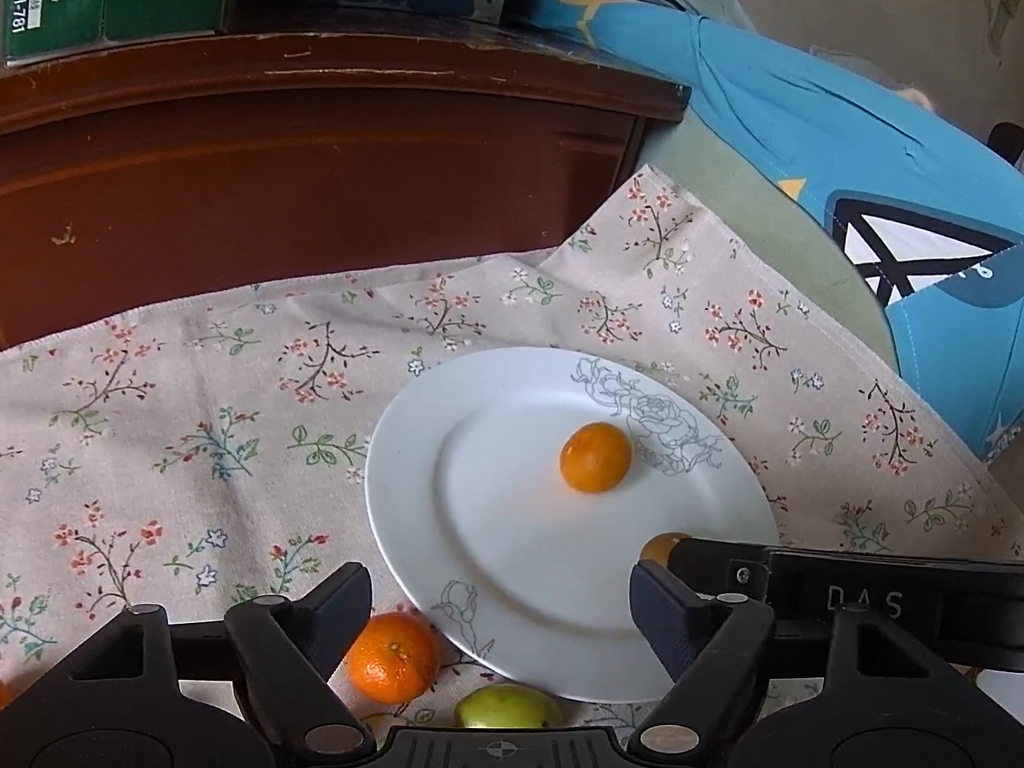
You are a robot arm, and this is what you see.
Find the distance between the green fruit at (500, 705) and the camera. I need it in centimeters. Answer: The depth is 17.5 centimeters.
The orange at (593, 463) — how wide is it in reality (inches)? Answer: Maybe 1.4 inches.
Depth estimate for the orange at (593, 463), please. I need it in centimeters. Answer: Approximately 26.5 centimeters.
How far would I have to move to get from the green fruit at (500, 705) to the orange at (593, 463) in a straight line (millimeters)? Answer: Approximately 125 millimeters.
